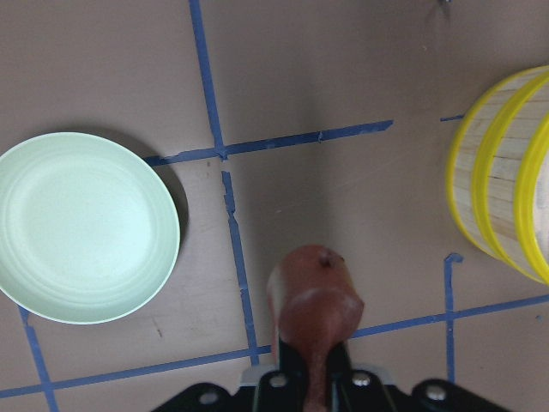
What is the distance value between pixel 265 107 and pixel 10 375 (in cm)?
41.7

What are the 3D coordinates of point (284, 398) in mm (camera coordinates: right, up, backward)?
(2, -51, -107)

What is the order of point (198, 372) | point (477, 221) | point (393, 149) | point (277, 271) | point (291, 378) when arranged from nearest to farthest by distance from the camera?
point (291, 378)
point (277, 271)
point (477, 221)
point (393, 149)
point (198, 372)

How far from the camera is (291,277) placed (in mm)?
145

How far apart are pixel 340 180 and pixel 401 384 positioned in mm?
275

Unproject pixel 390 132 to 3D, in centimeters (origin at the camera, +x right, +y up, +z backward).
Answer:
(12.2, 8.0, -42.5)

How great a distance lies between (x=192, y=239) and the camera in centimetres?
43.4

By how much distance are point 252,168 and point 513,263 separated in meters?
0.27

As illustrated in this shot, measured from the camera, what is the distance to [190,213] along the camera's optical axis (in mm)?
427

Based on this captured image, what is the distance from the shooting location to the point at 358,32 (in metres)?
0.40

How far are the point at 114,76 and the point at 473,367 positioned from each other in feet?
1.76

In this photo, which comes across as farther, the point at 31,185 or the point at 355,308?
the point at 31,185

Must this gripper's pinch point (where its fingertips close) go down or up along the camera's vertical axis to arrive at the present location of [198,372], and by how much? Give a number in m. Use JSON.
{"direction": "down", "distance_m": 0.138}

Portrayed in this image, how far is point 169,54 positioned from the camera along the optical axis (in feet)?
1.28

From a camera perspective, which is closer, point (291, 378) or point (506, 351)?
point (291, 378)

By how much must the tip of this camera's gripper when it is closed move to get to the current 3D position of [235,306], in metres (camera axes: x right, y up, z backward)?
(-0.060, -0.056, -0.297)

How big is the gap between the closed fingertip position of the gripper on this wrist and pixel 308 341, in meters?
0.03

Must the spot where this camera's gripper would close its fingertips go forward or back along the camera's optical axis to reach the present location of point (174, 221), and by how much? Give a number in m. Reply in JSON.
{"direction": "forward", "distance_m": 0.245}

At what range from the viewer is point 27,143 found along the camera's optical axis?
37.3 centimetres

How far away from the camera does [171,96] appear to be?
0.40m

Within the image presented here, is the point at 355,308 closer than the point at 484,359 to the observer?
Yes

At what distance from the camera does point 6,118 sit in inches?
15.36

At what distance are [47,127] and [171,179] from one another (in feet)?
0.42

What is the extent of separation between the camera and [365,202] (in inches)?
17.35

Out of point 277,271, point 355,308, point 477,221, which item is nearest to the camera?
point 355,308

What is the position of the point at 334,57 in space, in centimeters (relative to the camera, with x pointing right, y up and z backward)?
(5.9, 15.2, -40.3)

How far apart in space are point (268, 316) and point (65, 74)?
1.086ft
